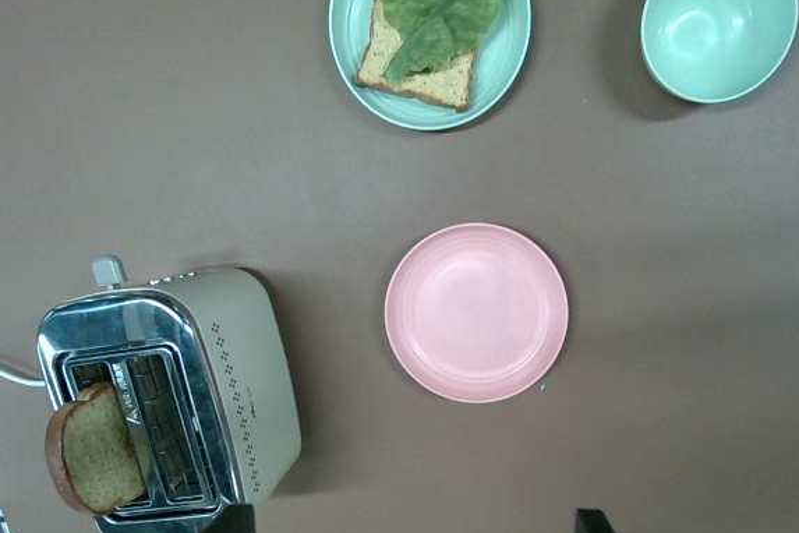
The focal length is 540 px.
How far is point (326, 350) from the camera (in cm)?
63.4
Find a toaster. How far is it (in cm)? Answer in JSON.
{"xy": [187, 345], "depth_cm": 45.5}
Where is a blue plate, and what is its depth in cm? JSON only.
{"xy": [499, 56], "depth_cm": 54.0}
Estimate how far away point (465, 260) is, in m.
0.594
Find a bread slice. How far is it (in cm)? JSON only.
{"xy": [91, 456], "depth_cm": 45.8}
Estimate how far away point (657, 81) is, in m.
0.531
